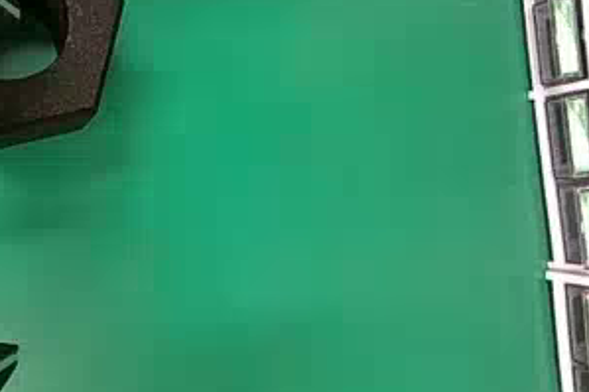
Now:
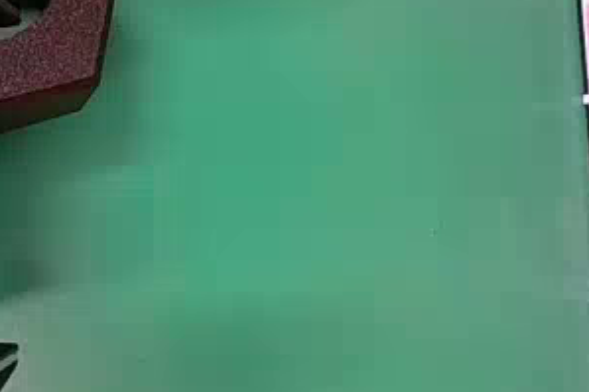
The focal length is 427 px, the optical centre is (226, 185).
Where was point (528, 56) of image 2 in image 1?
[476, 57]
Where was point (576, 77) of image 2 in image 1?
[521, 74]
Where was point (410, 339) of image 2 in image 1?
[370, 312]
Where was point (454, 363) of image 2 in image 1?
[411, 333]
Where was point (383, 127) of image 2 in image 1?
[341, 124]
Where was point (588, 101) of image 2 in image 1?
[532, 97]
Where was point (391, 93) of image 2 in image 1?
[347, 94]
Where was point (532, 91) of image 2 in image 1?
[480, 89]
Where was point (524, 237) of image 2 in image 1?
[475, 220]
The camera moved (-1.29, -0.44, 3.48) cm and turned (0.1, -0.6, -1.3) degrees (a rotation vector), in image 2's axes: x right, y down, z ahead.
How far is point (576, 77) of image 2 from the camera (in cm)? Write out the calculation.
Match in image 1: (521, 74)
Lens distortion: small
Without the rotation = (521, 74) rotated by (-0.1, 0.6, 1.3) degrees = (530, 81)
Shift in x = 530 - 576 = -46 px
Pixels from centre = 530 - 226 = 304 px
Depth = (focal length * move right - pixels from centre * move ahead) / shift = (427 * (-1.29) - 304 * 3.48) / (-46) = (-550.83 - 1057.92) / (-46) = -1608.75 / (-46) = 35.0 cm
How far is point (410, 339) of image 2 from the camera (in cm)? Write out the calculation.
Match in image 1: (370, 312)
Lens distortion: small
Without the rotation = (370, 312) rotated by (-0.1, 0.6, 1.3) degrees = (372, 317)
Shift in x = 372 - 410 = -38 px
Pixels from centre = 372 - 226 = 146 px
Depth = (focal length * move right - pixels from centre * move ahead) / shift = (427 * (-1.29) - 146 * 3.48) / (-38) = (-550.83 - 508.08) / (-38) = -1058.91 / (-38) = 27.9 cm
